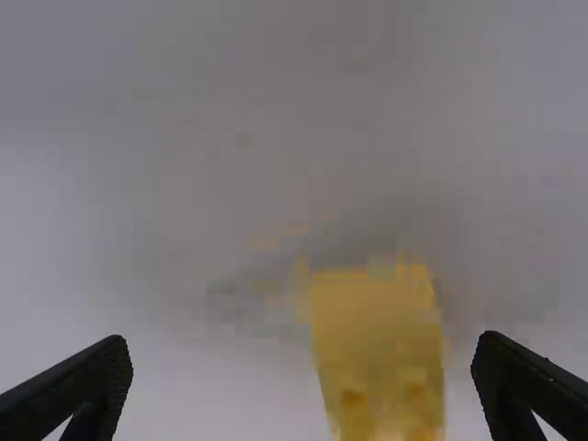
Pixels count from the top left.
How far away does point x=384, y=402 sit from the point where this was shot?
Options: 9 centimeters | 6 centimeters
9 centimeters
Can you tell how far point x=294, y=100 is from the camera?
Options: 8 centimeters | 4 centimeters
8 centimeters
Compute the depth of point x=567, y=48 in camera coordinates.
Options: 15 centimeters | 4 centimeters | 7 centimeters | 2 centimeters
7 centimeters
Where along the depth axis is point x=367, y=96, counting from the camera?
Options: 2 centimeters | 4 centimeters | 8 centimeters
8 centimeters
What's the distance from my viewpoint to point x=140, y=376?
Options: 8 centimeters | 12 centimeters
12 centimeters
